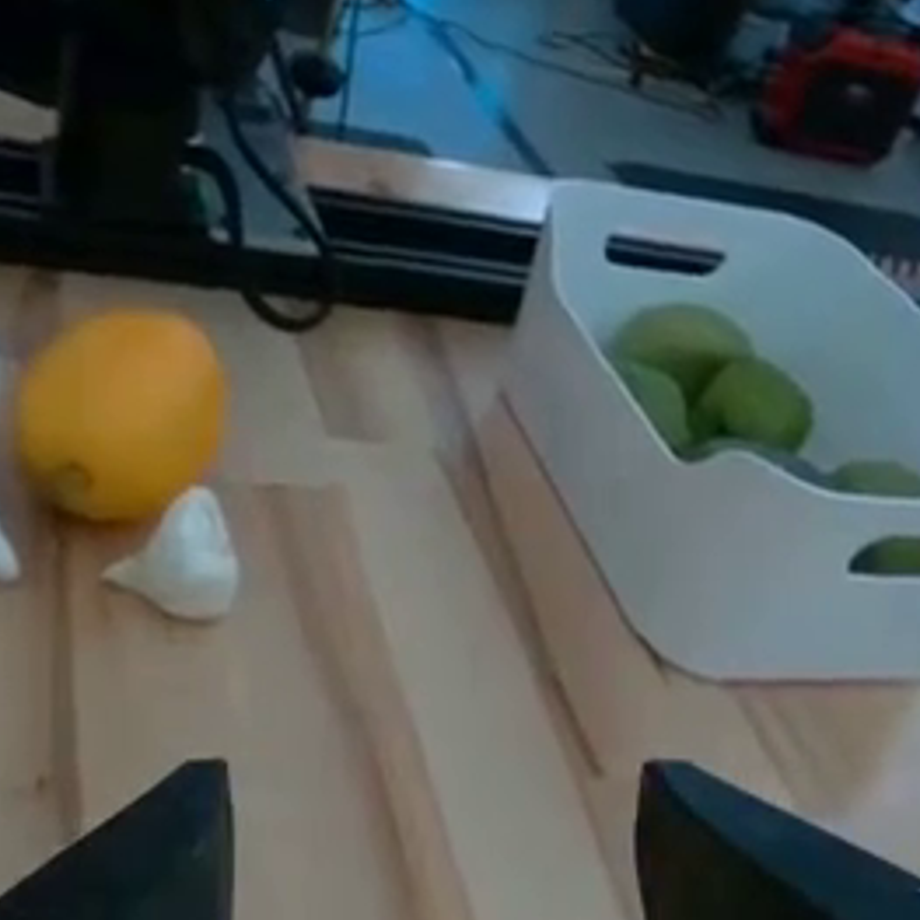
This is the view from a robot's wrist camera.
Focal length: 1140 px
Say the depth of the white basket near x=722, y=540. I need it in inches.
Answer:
The white basket near x=722, y=540 sits about 13.1 inches away.
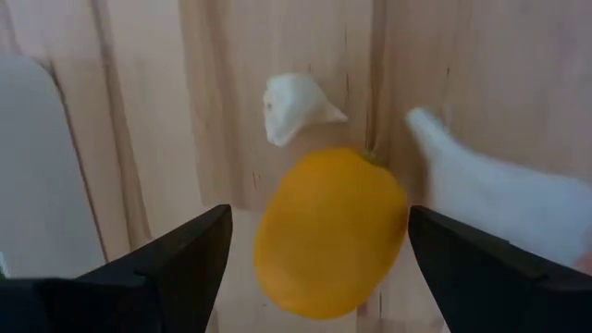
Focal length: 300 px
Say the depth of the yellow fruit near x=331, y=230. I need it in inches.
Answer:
The yellow fruit near x=331, y=230 sits about 4.3 inches away.
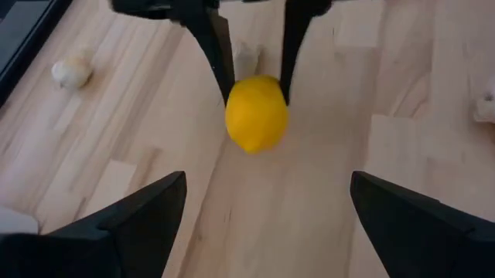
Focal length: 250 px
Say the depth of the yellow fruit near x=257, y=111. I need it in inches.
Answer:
The yellow fruit near x=257, y=111 sits about 6.8 inches away.
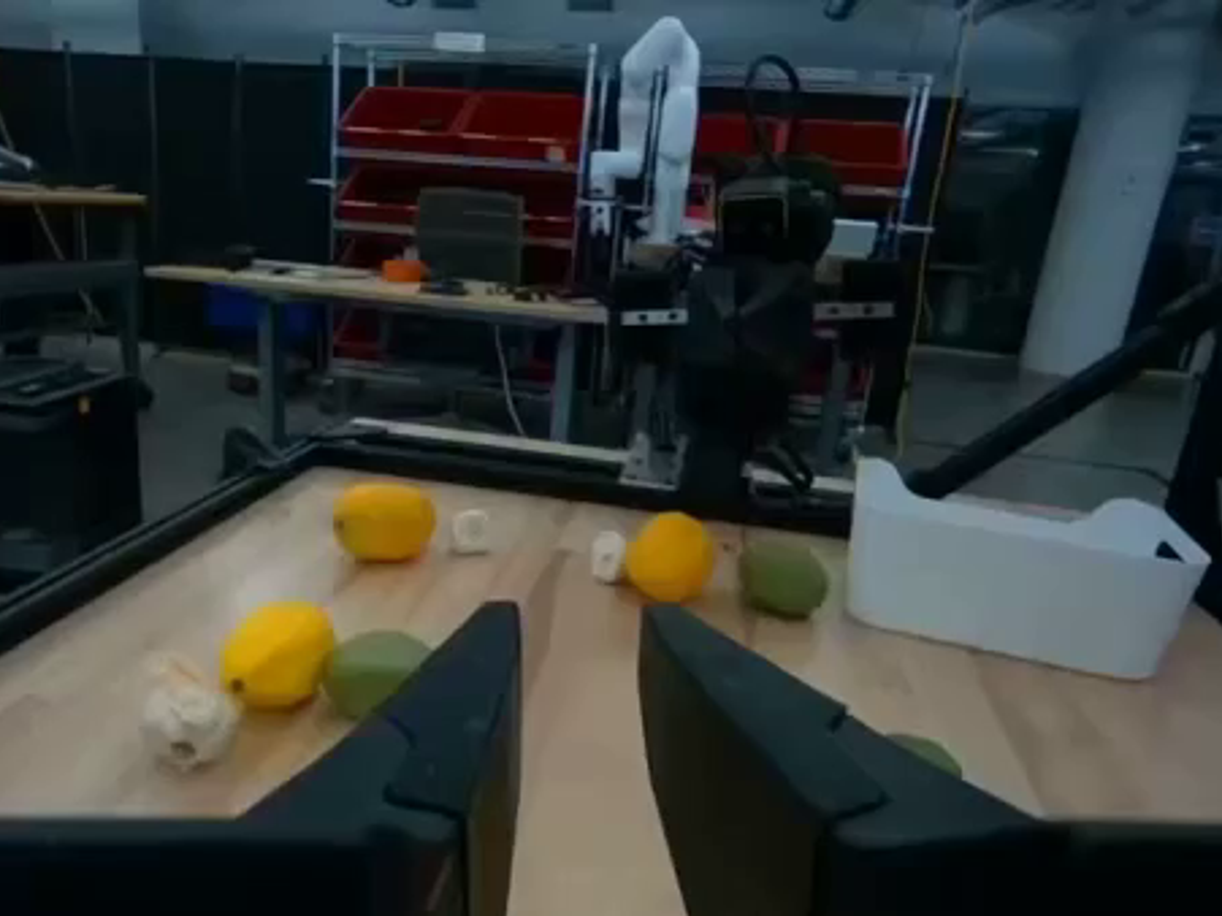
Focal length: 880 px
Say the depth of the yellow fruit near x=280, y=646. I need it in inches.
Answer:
The yellow fruit near x=280, y=646 sits about 16.4 inches away.
